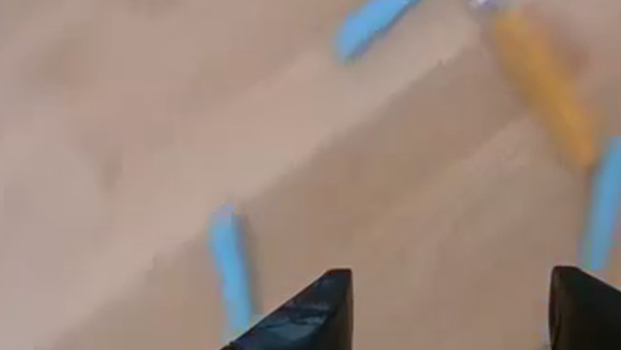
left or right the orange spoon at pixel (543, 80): right
